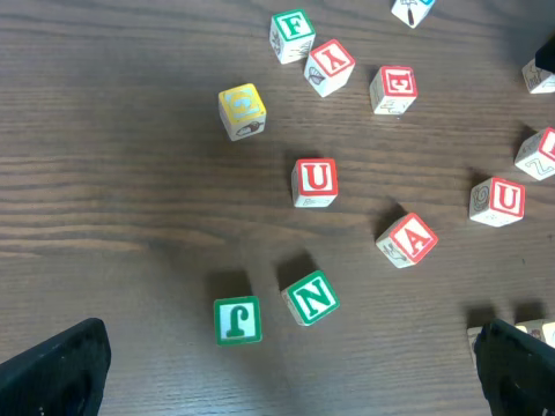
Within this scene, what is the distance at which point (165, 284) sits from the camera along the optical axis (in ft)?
0.928

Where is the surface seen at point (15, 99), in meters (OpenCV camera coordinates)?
(-0.214, -0.088, 0.311)

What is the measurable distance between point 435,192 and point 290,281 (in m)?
0.152

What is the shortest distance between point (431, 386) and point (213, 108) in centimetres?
28.7

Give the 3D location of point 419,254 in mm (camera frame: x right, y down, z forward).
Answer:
(106, 35, 278)

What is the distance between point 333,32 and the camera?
0.365 m

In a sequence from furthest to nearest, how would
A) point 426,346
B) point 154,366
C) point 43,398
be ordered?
point 426,346
point 154,366
point 43,398

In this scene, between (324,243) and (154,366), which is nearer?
(154,366)

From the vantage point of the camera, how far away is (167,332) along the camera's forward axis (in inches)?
10.77

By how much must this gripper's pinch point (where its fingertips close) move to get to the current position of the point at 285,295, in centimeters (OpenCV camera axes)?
(0.4, 3.1, 18.5)

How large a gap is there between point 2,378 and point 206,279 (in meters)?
0.220

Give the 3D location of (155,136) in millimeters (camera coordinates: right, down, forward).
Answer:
(-101, -59, 315)

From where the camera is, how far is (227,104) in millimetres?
296

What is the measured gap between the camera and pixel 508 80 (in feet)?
1.224

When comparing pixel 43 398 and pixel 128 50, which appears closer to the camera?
pixel 43 398

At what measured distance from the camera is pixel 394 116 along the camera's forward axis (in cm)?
34.6

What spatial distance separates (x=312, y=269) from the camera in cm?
29.8

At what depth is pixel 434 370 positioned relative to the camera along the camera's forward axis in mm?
286

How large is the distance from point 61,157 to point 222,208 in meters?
0.133

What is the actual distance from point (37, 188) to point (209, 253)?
14.1 cm

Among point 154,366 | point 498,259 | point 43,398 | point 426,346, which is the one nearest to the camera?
point 43,398

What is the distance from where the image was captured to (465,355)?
29.2 cm

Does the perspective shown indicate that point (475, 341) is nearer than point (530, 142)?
Yes

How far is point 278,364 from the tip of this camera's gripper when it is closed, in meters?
0.198

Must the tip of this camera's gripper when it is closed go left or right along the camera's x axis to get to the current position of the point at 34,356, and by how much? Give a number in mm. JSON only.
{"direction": "left", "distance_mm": 50}

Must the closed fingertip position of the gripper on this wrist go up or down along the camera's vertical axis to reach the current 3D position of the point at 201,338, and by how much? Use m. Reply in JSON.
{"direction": "down", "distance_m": 0.061}

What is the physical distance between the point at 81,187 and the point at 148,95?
0.095m
